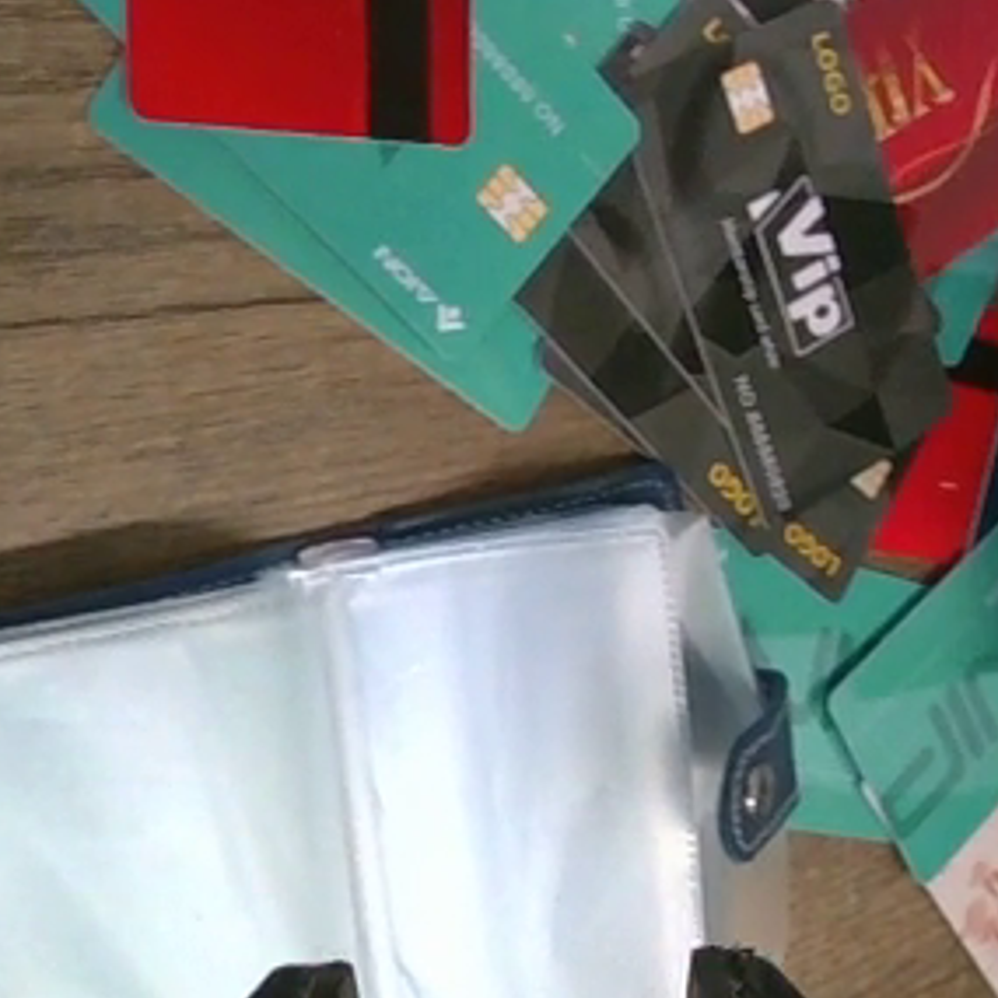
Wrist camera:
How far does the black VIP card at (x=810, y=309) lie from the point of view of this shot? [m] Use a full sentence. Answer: Relative to the camera, the black VIP card at (x=810, y=309) sits at a depth of 0.258 m.
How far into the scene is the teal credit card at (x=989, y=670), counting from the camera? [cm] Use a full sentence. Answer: The distance between the lens and the teal credit card at (x=989, y=670) is 29.6 cm.
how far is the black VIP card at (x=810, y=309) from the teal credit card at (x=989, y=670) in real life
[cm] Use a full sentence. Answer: From the teal credit card at (x=989, y=670) to the black VIP card at (x=810, y=309) it is 9.3 cm.
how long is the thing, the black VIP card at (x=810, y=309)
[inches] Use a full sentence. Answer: The longest side of the black VIP card at (x=810, y=309) is approximately 3.5 in.
